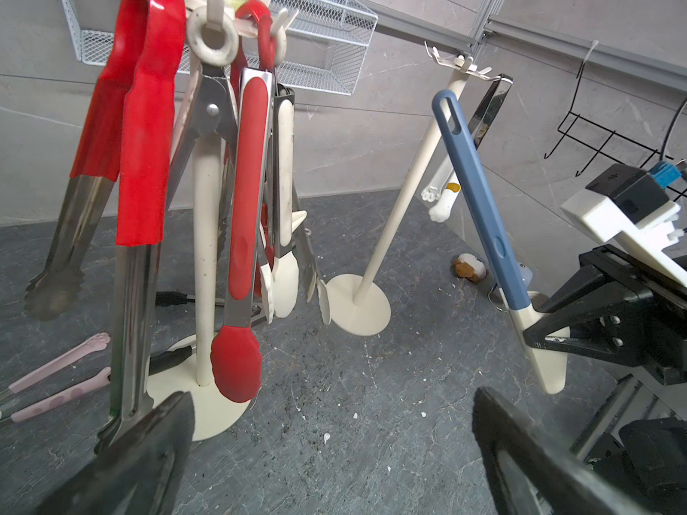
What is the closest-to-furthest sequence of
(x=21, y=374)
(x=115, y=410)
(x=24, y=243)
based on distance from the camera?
(x=115, y=410) → (x=21, y=374) → (x=24, y=243)

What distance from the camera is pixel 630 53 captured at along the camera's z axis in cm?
54.9

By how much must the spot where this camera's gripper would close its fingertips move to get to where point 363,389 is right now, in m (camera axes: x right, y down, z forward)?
(0.035, 0.145, 0.362)

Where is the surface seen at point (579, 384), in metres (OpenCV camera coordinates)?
(0.462, 0.233, 0.593)

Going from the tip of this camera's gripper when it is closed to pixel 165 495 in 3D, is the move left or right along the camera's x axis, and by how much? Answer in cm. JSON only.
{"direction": "left", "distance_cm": 4.7}

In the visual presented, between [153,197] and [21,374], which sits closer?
[153,197]

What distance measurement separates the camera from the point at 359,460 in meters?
0.391

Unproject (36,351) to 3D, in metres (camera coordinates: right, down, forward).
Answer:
(-0.399, 0.115, 0.363)

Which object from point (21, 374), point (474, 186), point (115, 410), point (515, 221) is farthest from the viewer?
point (515, 221)

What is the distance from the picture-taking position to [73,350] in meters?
0.366

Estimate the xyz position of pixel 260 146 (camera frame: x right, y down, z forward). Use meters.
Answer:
(-0.046, -0.059, 0.157)

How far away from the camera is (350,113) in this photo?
742mm

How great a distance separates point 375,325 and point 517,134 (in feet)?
1.968

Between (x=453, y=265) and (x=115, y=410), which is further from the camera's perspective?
(x=453, y=265)

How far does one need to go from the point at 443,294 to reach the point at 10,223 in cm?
85.5

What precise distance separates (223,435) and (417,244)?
597mm

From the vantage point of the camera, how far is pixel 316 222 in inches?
28.56

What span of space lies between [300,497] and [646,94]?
0.861 metres

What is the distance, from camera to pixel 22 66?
389 millimetres

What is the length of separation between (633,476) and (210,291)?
57.9 cm

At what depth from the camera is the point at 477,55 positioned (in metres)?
0.784

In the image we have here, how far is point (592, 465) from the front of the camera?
46.2cm

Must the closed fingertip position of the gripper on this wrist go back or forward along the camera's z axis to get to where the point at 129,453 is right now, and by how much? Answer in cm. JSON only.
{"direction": "back", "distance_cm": 2.9}

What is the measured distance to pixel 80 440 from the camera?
12.61 inches

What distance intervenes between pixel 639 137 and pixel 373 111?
558mm

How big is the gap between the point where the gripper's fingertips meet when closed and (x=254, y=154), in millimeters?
126

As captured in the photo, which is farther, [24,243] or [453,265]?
[453,265]
